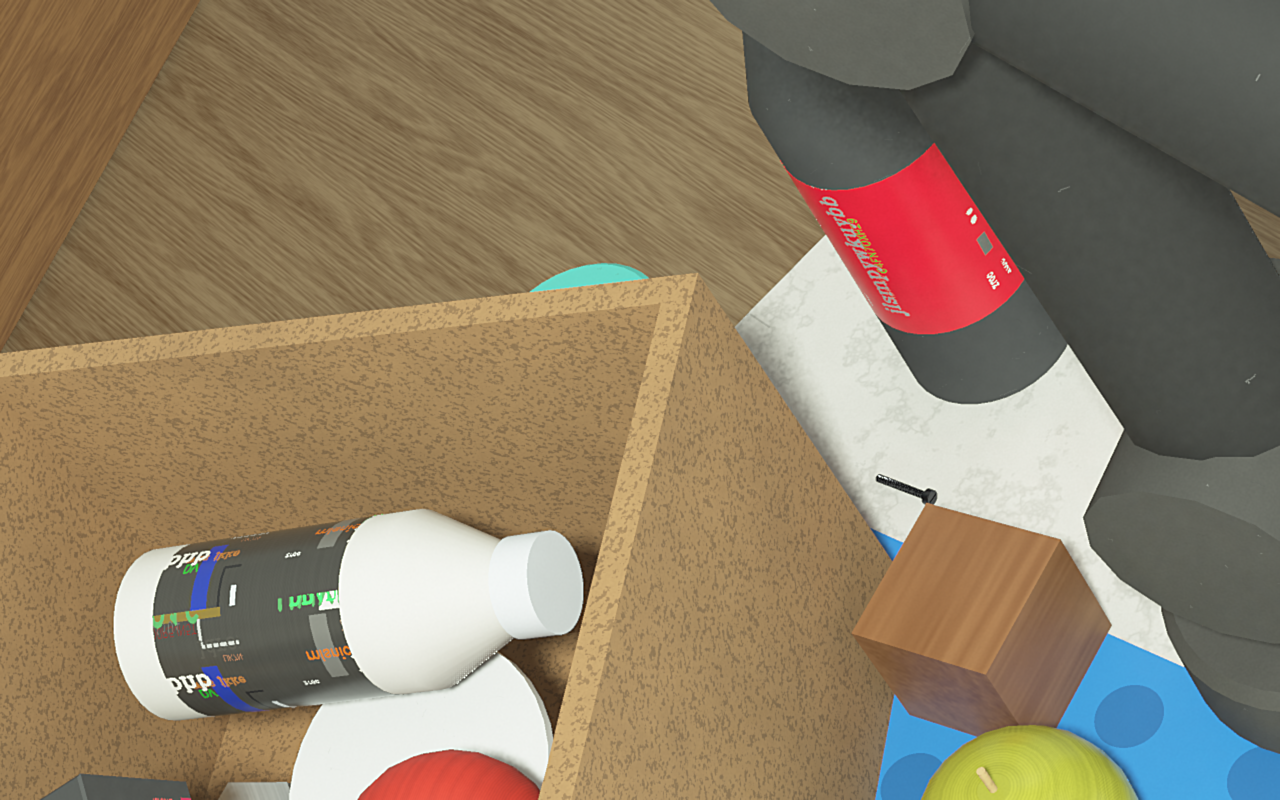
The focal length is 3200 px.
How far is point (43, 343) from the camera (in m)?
2.47
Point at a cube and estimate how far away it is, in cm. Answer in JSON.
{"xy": [982, 624], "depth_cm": 94.1}
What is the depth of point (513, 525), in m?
1.02
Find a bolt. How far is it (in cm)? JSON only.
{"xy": [909, 489], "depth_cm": 104.6}
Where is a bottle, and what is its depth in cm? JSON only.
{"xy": [334, 612], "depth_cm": 92.4}
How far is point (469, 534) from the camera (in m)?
0.93
